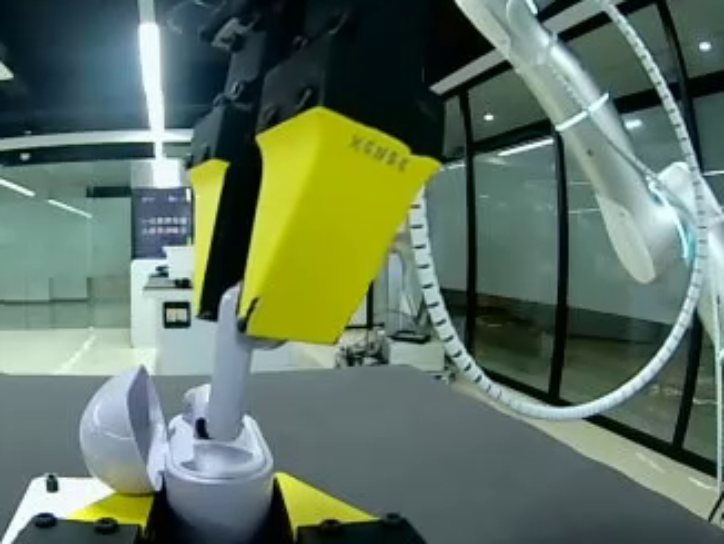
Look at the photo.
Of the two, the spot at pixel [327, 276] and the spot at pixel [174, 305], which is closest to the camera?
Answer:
The spot at pixel [327, 276].
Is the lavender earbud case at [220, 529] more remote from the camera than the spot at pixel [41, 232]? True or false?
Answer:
False.
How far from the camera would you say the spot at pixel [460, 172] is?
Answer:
13 ft.
